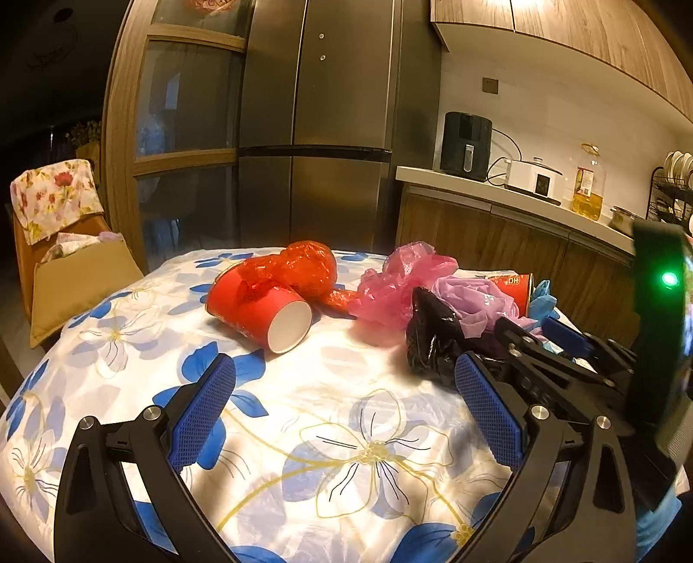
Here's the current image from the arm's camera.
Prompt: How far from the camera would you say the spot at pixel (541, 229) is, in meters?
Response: I'd estimate 0.684 m.

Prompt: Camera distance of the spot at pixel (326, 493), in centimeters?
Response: It's about 11.9 cm away.

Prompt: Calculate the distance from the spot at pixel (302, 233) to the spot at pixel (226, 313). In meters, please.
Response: Just about 0.825 m.

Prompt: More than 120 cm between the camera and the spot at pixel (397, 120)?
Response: No.

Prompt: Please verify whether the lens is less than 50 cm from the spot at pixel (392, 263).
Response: Yes.

